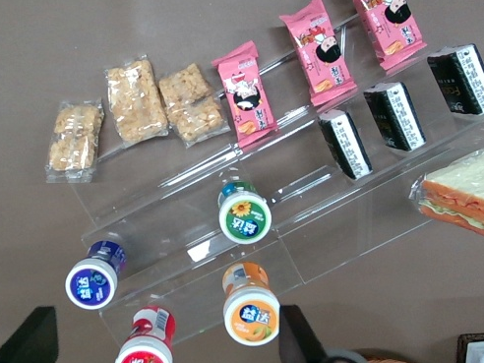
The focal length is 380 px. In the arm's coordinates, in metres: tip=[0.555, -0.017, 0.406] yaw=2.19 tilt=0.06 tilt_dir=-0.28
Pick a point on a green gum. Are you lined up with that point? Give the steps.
Green gum: at (245, 214)
Where the gripper would land: (203, 169)
Offset right in the image: about 0.050 m
Offset up in the image: about -0.027 m
Image right, in the arm's axes = (cos(yaw), sin(yaw)) = (cos(2.19), sin(2.19)) = (-0.580, 0.814)
Image up, in the arm's axes = (-sin(yaw), cos(yaw)) = (-0.814, -0.580)
Move = offset right * image right + offset up * image up = 0.050 * (-0.580, 0.814) + (-0.027) * (-0.814, -0.580) = (-0.007, 0.056) m
Target = tip + move = (0.555, -0.017) + (-0.007, 0.056) = (0.548, 0.039) m
Distance to move = sqrt((-0.007)^2 + 0.056^2) = 0.056 m
Lined up (within 0.02 m)? 0.056 >= 0.02, so no
